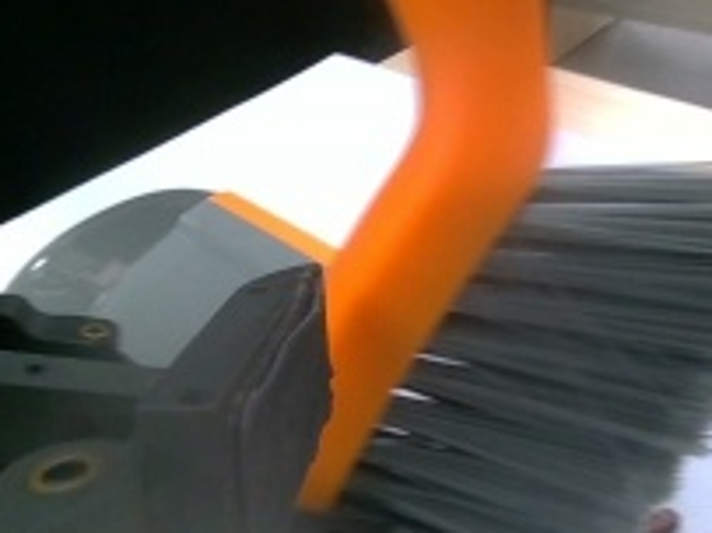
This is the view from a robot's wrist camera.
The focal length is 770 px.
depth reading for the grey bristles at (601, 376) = 0.139 meters
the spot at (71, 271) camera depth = 0.394 meters
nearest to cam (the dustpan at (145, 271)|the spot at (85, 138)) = the dustpan at (145, 271)
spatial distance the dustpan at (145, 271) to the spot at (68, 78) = 0.398 meters
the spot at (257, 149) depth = 0.496 meters
